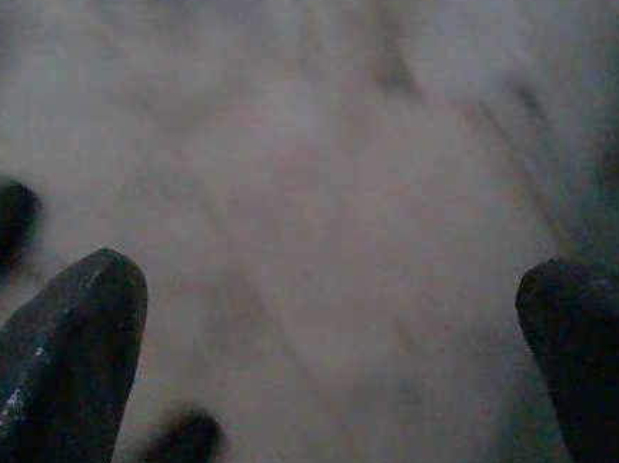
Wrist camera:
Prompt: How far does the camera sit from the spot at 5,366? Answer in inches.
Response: That's 2.6 inches.

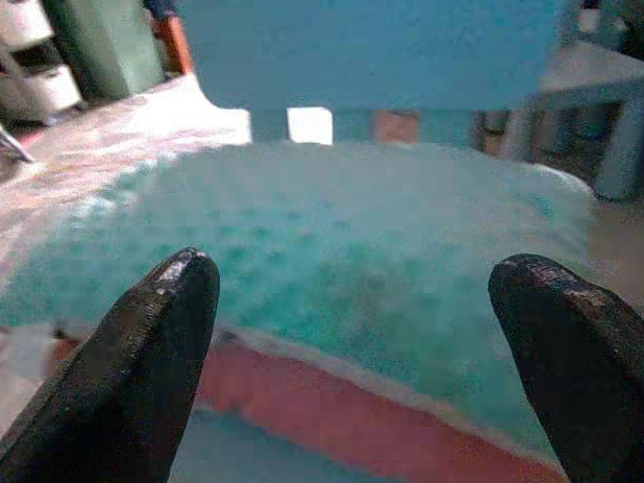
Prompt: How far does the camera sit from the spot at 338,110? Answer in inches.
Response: That's 16.8 inches.

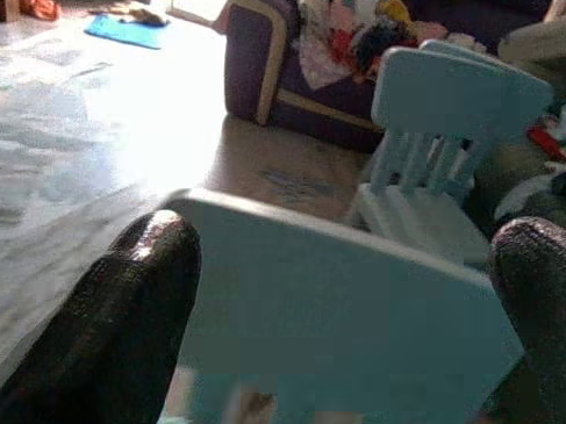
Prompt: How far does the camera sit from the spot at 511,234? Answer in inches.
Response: That's 3.8 inches.

